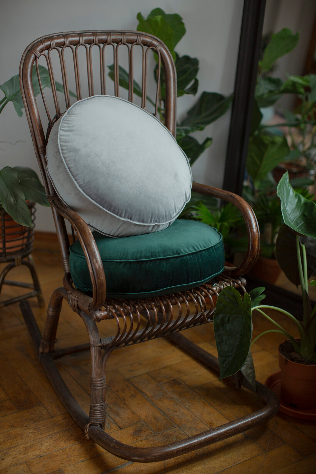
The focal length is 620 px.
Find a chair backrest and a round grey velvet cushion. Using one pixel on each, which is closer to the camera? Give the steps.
Chair backrest: pixel (88, 44), depth ≈ 212.5 cm
Round grey velvet cushion: pixel (117, 166), depth ≈ 175.4 cm
Comparison: 175.4 < 212.5
Answer: round grey velvet cushion
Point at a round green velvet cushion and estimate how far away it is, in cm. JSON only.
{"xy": [153, 260], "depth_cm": 167.4}
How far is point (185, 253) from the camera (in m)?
1.71
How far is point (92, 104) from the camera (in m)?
1.84
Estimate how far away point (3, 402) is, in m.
1.85
